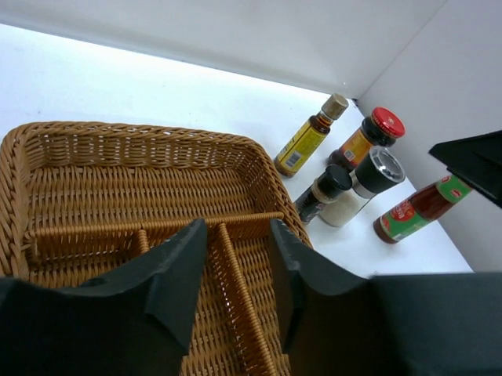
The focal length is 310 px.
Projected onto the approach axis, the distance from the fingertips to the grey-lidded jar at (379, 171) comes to 7.6in.
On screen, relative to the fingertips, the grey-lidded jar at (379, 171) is higher.
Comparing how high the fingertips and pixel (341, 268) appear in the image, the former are higher.
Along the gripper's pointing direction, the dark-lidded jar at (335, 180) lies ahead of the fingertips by 6.9in.
